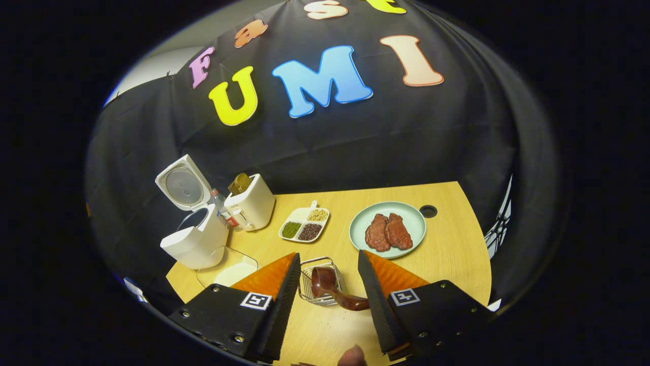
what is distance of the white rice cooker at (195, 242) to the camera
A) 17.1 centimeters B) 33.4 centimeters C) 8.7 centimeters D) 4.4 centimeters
B
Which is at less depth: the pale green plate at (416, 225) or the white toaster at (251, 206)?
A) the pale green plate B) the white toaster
A
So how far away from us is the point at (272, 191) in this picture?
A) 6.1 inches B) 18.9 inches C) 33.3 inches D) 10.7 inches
C
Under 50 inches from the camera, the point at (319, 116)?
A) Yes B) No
A
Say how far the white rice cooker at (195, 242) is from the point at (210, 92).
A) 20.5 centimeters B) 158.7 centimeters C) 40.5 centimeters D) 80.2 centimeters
D
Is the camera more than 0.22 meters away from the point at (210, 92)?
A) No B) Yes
B
